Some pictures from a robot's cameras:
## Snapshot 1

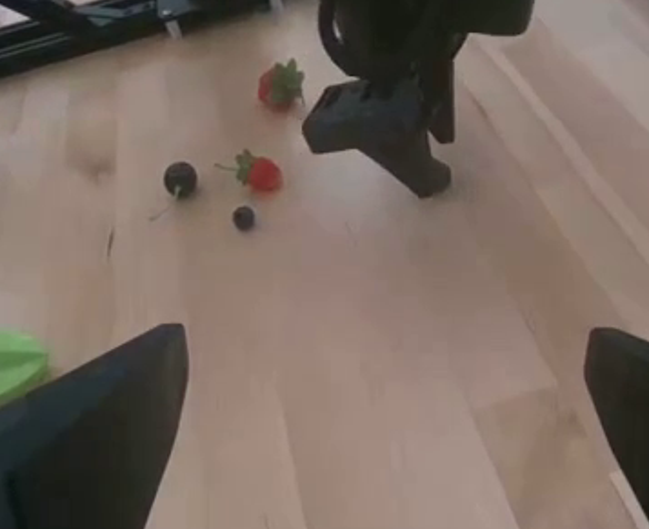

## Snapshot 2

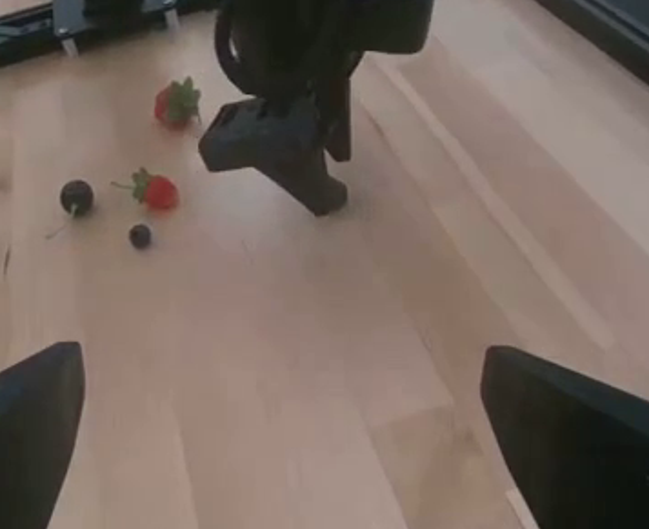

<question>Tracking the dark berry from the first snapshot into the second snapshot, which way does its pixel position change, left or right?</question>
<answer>Left.</answer>
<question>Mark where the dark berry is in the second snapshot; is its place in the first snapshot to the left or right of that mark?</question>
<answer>Right.</answer>
